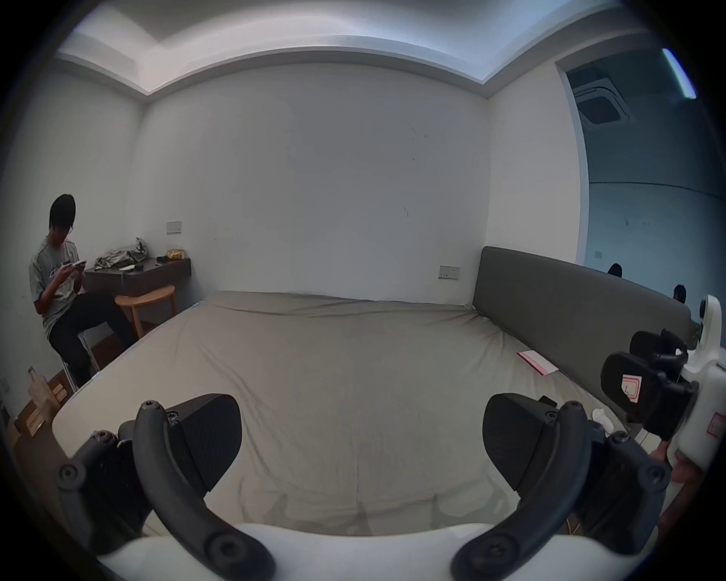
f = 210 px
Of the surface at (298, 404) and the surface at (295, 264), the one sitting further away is the surface at (295, 264).
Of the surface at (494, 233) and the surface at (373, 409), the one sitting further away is the surface at (494, 233).
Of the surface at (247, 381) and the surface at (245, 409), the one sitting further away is the surface at (247, 381).
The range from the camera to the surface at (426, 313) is 1376 millimetres.
